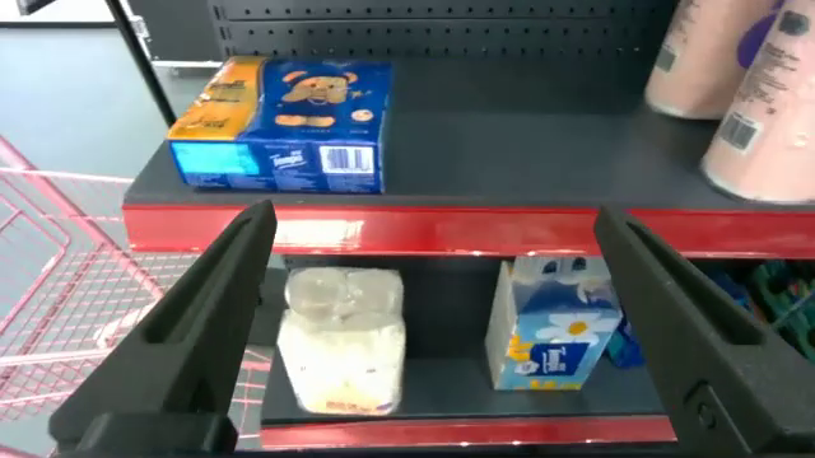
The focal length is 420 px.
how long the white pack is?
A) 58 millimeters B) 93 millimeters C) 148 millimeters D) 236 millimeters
D
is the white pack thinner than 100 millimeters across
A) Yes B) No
B
